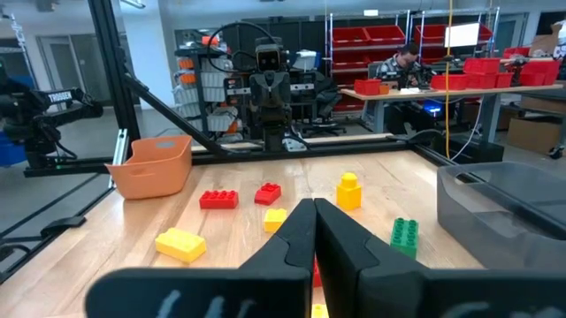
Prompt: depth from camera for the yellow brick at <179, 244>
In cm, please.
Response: That's 38.2 centimetres.

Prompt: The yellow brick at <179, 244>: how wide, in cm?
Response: Something like 3.4 centimetres.

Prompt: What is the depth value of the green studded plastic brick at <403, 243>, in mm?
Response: The green studded plastic brick at <403, 243> sits about 359 millimetres away.

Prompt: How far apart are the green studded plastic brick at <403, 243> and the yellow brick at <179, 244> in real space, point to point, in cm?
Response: It comes to 29.0 centimetres.

